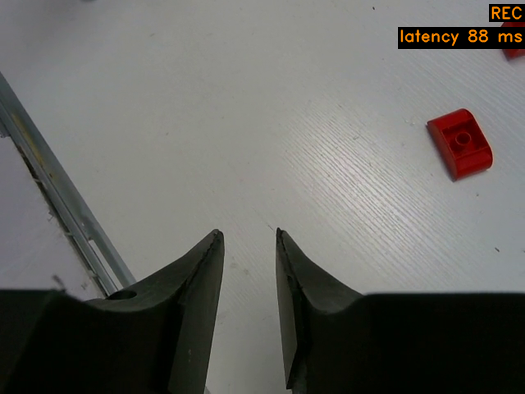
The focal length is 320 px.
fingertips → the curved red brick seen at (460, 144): 24.3 cm
